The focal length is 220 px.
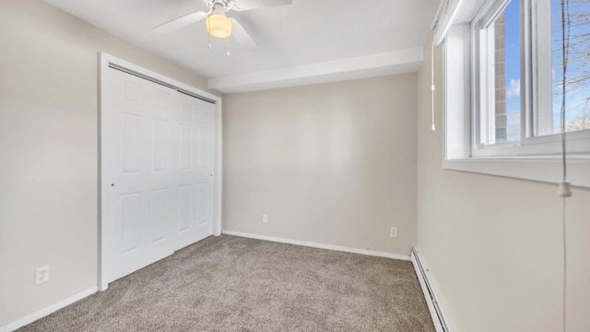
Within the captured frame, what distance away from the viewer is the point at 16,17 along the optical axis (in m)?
1.46

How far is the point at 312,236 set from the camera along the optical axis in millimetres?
2906

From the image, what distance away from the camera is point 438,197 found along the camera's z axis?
1640 mm

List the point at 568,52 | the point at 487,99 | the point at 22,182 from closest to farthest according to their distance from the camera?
the point at 568,52 < the point at 487,99 < the point at 22,182

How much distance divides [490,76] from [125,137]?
291cm

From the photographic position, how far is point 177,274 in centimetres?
218

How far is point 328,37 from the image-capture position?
6.72 feet

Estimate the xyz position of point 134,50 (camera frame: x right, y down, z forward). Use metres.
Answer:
(-1.62, -1.17, 2.19)

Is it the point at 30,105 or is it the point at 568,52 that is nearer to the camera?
the point at 568,52

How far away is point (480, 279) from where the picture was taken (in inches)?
37.6

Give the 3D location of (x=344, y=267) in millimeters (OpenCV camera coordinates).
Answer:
(526, 1087, 2316)

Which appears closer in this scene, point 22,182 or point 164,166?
point 22,182

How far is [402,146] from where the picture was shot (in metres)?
2.53

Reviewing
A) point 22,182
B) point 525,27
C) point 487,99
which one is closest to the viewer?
point 525,27

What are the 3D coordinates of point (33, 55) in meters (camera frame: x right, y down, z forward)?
(-1.86, -0.78, 1.54)

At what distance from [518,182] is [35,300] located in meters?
2.87

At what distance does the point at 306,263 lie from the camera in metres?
2.42

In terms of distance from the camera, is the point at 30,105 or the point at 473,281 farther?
the point at 30,105

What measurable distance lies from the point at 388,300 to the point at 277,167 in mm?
1981

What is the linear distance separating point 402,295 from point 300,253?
3.94 feet

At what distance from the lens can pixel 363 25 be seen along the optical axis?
6.12 feet

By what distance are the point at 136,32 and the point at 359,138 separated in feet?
8.29

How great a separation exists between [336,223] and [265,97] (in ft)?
6.59
